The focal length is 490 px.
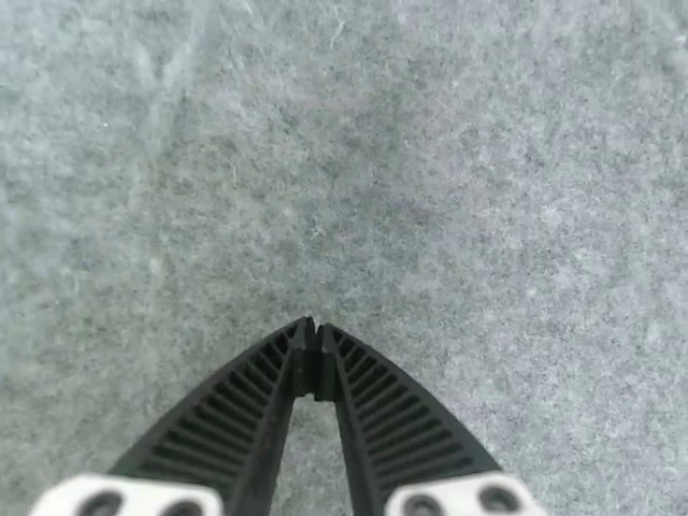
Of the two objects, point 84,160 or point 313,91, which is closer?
point 84,160

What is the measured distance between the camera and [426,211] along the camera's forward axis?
6.38 inches

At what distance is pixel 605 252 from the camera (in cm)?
18.3

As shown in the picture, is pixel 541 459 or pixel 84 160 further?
pixel 541 459

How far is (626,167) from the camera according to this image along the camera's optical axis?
19.2cm

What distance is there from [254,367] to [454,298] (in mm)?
78

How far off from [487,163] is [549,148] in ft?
0.093

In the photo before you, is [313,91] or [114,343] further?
[313,91]

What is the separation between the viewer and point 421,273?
0.158 meters

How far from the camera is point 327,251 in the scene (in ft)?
0.487

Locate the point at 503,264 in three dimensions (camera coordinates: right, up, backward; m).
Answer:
(0.057, -0.005, -0.169)

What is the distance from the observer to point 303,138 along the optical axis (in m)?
0.151

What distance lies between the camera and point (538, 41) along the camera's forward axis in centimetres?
18.6

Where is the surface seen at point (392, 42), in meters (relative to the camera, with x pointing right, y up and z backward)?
(0.018, 0.071, -0.166)

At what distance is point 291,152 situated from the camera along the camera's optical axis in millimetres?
149

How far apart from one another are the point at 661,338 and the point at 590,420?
0.149ft

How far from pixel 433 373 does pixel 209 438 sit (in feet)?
0.281
